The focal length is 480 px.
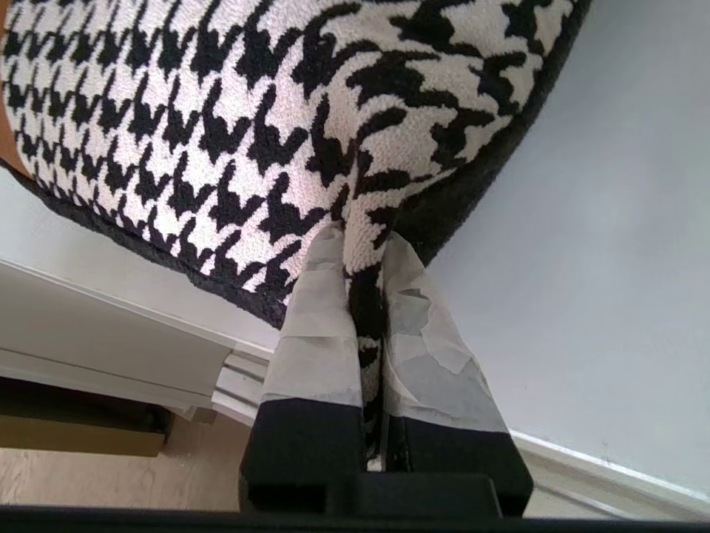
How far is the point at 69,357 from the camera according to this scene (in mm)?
539

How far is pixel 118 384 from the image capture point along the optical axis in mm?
610

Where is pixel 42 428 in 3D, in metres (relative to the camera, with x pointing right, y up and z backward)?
(-0.465, -0.242, -0.657)

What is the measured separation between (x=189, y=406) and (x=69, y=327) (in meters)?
0.261

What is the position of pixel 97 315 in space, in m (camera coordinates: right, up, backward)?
(-0.319, -0.061, -0.555)

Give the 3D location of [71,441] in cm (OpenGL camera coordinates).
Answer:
(-44.9, -27.6, -70.3)

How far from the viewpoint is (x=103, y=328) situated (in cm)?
57.1

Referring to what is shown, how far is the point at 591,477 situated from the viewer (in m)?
0.500

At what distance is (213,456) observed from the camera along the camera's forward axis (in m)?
0.806

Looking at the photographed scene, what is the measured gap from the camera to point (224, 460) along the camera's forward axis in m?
0.794

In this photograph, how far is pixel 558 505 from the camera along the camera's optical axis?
505 mm

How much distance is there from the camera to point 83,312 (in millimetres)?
537

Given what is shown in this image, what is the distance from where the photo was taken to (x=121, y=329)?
0.593 metres
